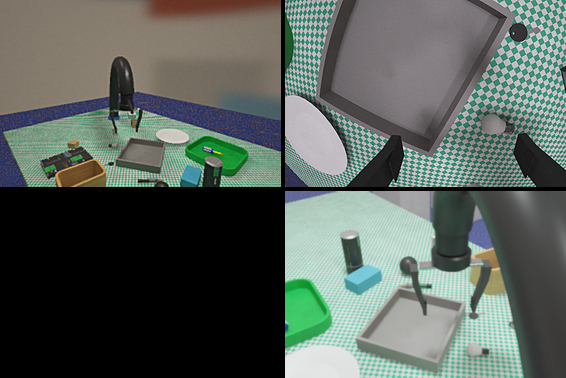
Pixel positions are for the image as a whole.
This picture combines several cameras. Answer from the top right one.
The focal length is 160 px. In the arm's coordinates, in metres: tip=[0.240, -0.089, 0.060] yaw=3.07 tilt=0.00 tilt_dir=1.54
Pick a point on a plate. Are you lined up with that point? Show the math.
Plate: pixel (313, 136)
Going straight down, the gripper lands at: (456, 108)
Offset right in the image ≈ -0.284 m
Offset up in the image ≈ -0.085 m
Image right, in the arm's axes = (cos(yaw), sin(yaw)) = (cos(3.07), sin(3.07)) = (-0.997, 0.072)
Image up, in the arm's axes = (-sin(yaw), cos(yaw)) = (-0.072, -0.997)
Move = offset right × image right + offset up × image up = -0.284 × (-0.997, 0.072) + (-0.085) × (-0.072, -0.997) = (0.289, 0.064) m
New position = tip + move = (0.240, -0.089) + (0.289, 0.064) = (0.529, -0.025) m
Distance to move = √(0.289² + 0.064²) = 0.296 m
Lined up (within 0.02 m)? 0.296 ≥ 0.02, so no
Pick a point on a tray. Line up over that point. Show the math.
Tray: pixel (408, 63)
Going straight down, the gripper lands at: (456, 108)
Offset right in the image ≈ -0.060 m
Offset up in the image ≈ 0.048 m
Image right, in the arm's axes = (cos(yaw), sin(yaw)) = (cos(3.07), sin(3.07)) = (-0.997, 0.072)
Image up, in the arm's axes = (-sin(yaw), cos(yaw)) = (-0.072, -0.997)
Move = offset right × image right + offset up × image up = -0.060 × (-0.997, 0.072) + 0.048 × (-0.072, -0.997) = (0.056, -0.052) m
New position = tip + move = (0.240, -0.089) + (0.056, -0.052) = (0.296, -0.141) m
Distance to move = √(0.056² + (-0.052)²) = 0.076 m
Lined up to begin with (within 0.02 m)? 0.076 ≥ 0.02, so no
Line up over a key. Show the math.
Key: pixel (521, 31)
Going straight down, the gripper lands at: (456, 108)
Offset right in the image ≈ 0.084 m
Offset up in the image ≈ 0.091 m
Image right, in the arm's axes = (cos(yaw), sin(yaw)) = (cos(3.07), sin(3.07)) = (-0.997, 0.072)
Image up, in the arm's axes = (-sin(yaw), cos(yaw)) = (-0.072, -0.997)
Move = offset right × image right + offset up × image up = 0.084 × (-0.997, 0.072) + 0.091 × (-0.072, -0.997) = (-0.090, -0.085) m
New position = tip + move = (0.240, -0.089) + (-0.090, -0.085) = (0.150, -0.174) m
Distance to move = √((-0.090)² + (-0.085)²) = 0.124 m
Lined up to begin with (within 0.02 m)? 0.124 ≥ 0.02, so no
